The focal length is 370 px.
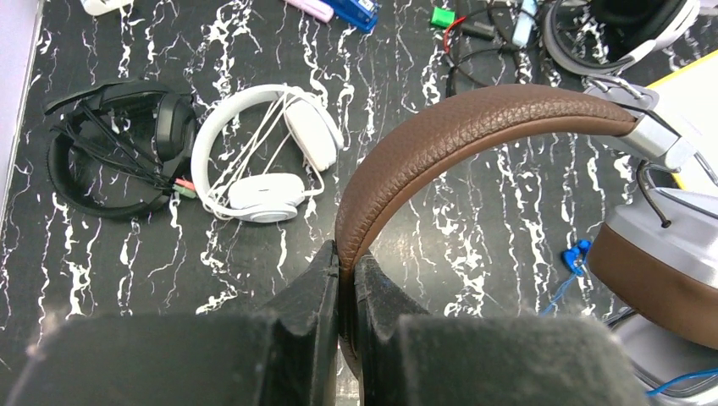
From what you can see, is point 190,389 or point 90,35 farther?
point 90,35

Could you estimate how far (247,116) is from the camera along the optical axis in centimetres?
51.5

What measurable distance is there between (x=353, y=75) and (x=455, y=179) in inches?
8.51

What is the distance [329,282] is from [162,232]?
0.441 metres

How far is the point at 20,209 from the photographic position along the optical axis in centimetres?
45.7

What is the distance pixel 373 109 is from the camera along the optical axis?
0.538 meters

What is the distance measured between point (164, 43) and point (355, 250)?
0.553 m

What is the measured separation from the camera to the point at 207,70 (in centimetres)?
52.4

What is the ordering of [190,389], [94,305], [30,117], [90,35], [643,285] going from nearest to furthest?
[190,389] < [643,285] < [94,305] < [30,117] < [90,35]

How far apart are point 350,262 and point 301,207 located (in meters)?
0.385

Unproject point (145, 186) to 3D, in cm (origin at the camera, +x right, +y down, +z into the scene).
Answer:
(-27.3, -2.6, 47.9)

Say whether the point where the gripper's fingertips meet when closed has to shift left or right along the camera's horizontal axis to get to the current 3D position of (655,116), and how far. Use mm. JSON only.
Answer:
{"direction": "right", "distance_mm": 95}

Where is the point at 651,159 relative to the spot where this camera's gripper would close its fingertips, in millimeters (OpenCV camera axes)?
(101, -33, -30)

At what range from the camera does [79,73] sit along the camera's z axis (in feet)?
1.650

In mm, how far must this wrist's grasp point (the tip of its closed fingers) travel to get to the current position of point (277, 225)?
351

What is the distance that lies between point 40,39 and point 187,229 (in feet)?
1.142

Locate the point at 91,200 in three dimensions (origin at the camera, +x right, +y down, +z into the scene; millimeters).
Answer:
(-336, -7, 467)

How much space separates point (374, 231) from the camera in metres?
0.114

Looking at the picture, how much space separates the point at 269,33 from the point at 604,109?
53.5 centimetres

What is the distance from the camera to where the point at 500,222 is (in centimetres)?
52.0

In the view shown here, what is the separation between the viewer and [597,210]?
54.1 cm

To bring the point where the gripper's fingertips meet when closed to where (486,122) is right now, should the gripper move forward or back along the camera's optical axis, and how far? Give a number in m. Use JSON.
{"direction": "back", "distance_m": 0.045}

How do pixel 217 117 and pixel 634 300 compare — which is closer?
pixel 634 300

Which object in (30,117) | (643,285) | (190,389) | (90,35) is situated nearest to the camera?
(190,389)

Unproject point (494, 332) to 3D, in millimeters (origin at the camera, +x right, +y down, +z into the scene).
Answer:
(13, 11, 33)

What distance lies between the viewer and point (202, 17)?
1.776 ft
